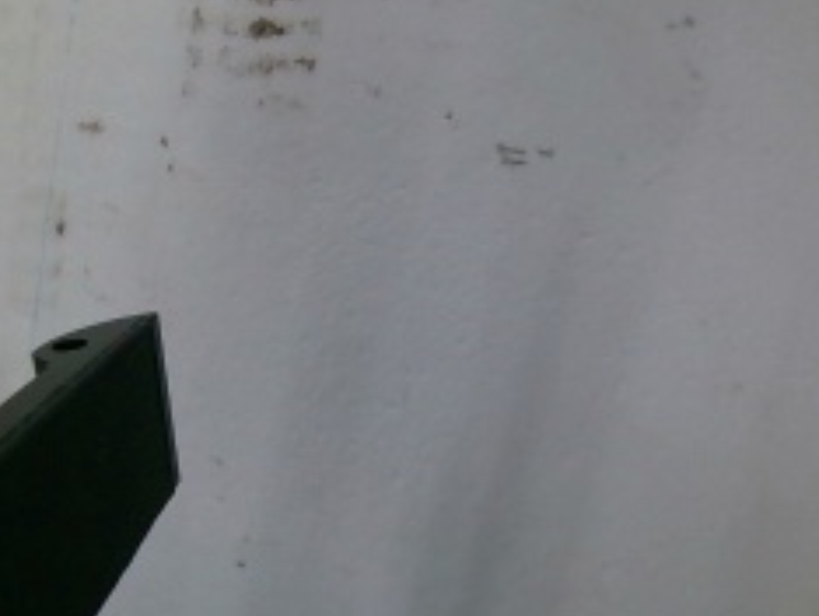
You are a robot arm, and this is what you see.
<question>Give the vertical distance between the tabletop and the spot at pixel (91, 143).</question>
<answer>It's 0 millimeters up.</answer>
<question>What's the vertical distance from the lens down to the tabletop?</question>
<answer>It's 220 millimeters up.</answer>
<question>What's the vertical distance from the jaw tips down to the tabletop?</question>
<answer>I'd estimate 106 millimeters.</answer>
